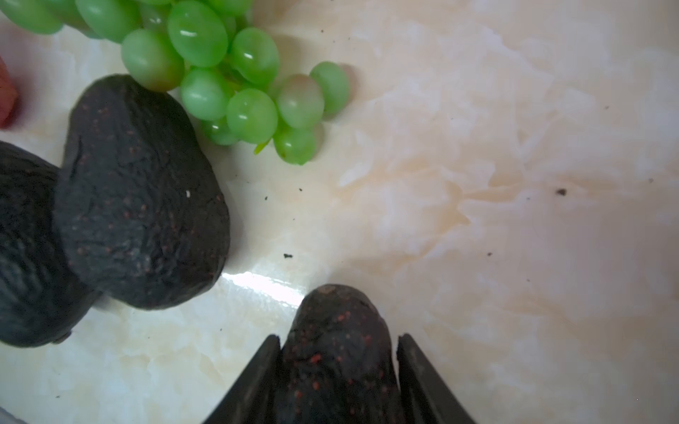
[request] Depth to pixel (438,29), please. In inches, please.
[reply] I'd say 4.2 inches.
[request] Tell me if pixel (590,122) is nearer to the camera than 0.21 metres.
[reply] Yes.
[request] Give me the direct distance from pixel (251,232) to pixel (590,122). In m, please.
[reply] roughly 0.159 metres
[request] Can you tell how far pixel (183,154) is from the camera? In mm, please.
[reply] 97 millimetres or so.
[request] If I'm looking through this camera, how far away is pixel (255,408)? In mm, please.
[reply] Estimated at 68 millimetres.
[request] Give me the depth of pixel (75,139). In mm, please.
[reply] Maybe 85 millimetres.
